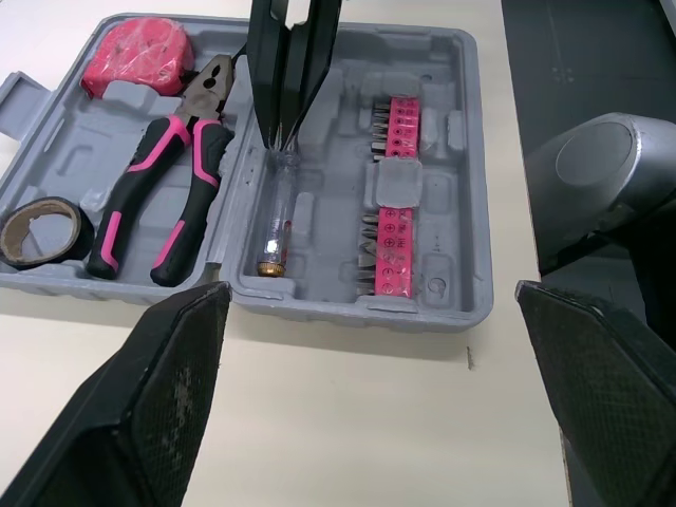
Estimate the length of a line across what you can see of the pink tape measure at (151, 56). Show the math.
True size ≈ 6.0 cm
Edges: (93, 57), (193, 56)
Size in pixels = sqrt((193 - 93)^2 + (57 - 56)^2) = 100 px
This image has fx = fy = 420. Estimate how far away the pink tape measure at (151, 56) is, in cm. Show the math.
Depth = focal length * true size / size in pixels = 420 * 6.0 / 100 = 25.2 cm
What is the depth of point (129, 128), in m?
0.24
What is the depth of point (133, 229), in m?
0.21
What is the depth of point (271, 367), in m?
0.18
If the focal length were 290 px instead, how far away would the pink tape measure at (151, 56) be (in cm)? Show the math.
Depth = focal length * true size / size in pixels = 290 * 6.0 / 100 = 17.4 cm
